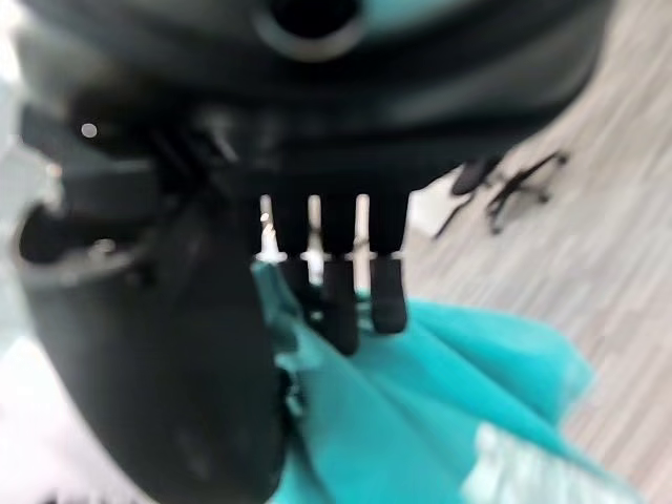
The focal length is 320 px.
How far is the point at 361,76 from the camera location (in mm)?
54

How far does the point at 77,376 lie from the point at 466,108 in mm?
95

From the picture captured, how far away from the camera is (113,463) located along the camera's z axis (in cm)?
8.0

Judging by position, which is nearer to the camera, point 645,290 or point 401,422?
point 401,422

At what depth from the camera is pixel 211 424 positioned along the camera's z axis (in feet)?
0.273

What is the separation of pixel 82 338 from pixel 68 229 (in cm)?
2.2

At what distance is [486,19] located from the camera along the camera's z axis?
1.90 inches

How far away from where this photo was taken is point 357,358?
0.459 ft

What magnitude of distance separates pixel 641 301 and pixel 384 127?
4.427 ft

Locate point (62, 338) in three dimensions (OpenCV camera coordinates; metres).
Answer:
(-0.054, 0.015, 0.062)

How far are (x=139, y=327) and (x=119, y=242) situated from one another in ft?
0.059

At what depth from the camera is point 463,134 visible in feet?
0.216

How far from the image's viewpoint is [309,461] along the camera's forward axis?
0.368ft

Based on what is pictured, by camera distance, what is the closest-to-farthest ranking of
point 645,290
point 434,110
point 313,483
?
point 434,110 < point 313,483 < point 645,290

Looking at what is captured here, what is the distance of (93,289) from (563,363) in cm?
18.0

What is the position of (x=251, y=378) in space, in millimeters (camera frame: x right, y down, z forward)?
(-23, 32, 87)

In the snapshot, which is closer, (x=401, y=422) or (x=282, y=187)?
(x=282, y=187)

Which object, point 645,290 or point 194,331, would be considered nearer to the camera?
point 194,331

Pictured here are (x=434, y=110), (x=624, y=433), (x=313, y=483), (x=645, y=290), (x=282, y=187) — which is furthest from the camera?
(x=645, y=290)

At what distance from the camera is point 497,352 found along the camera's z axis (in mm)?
152

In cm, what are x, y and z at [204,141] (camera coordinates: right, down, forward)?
(-2.7, -2.5, 6.5)

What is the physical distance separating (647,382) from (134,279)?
1208 mm

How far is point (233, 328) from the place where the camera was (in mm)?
81
